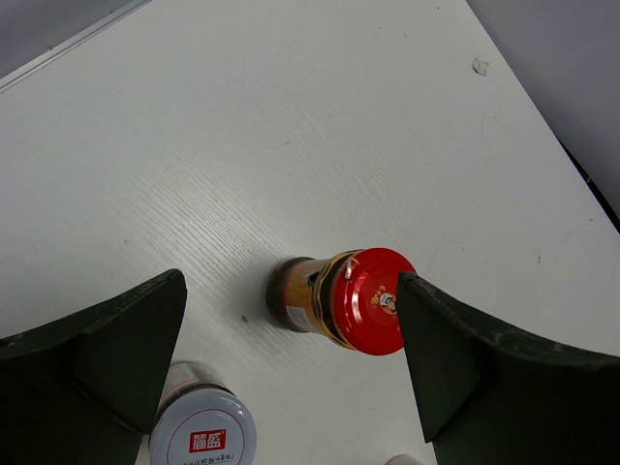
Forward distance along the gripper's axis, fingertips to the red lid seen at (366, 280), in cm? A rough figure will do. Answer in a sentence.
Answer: The approach-axis offset between the TCP and the red lid seen at (366, 280) is 4 cm.
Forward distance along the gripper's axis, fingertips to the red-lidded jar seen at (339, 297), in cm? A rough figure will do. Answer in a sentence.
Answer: The approach-axis offset between the TCP and the red-lidded jar seen at (339, 297) is 3 cm.
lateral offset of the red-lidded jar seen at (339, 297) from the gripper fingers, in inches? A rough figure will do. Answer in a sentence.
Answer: The horizontal offset in the image from the tool tip to the red-lidded jar seen at (339, 297) is 1 in right.
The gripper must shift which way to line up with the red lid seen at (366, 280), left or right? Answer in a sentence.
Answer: Relative to the end effector, the red lid seen at (366, 280) falls on the right.
